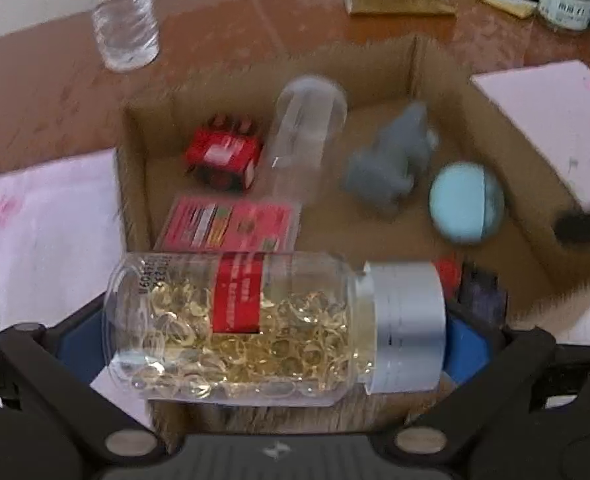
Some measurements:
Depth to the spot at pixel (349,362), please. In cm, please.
12.4 cm
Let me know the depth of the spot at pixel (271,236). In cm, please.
30.4 cm
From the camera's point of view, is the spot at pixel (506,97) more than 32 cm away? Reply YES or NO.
YES
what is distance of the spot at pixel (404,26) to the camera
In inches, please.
19.6 in
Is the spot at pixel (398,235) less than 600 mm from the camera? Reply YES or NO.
YES
